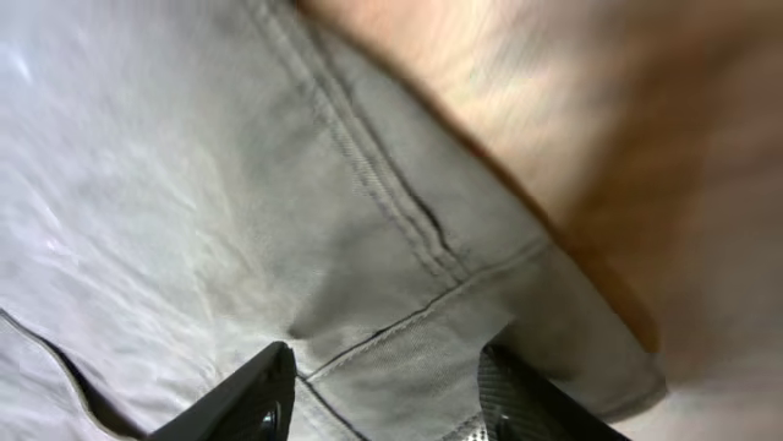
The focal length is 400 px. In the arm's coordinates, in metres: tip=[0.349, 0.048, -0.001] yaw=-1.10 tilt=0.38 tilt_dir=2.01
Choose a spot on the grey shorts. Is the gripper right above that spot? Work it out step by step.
Grey shorts: pixel (251, 206)
Going straight down, the gripper lands at: (405, 331)
Error right in the image ≈ -0.048 m
Error up in the image ≈ 0.028 m
Image right, in the arm's axes = (cos(yaw), sin(yaw)) = (cos(-1.10), sin(-1.10)) = (0.454, -0.891)
Image up, in the arm's axes = (-sin(yaw), cos(yaw)) = (0.891, 0.454)
Move = error right * image right + error up * image up = -0.048 * (0.454, -0.891) + 0.028 * (0.891, 0.454) = (0.003, 0.055) m
Goal = tip + move = (0.349, 0.048) + (0.003, 0.055) = (0.352, 0.103) m
Length of the move = sqrt(0.003^2 + 0.055^2) = 0.055 m
Lined up (within 0.02 m)? 0.055 >= 0.02, so no
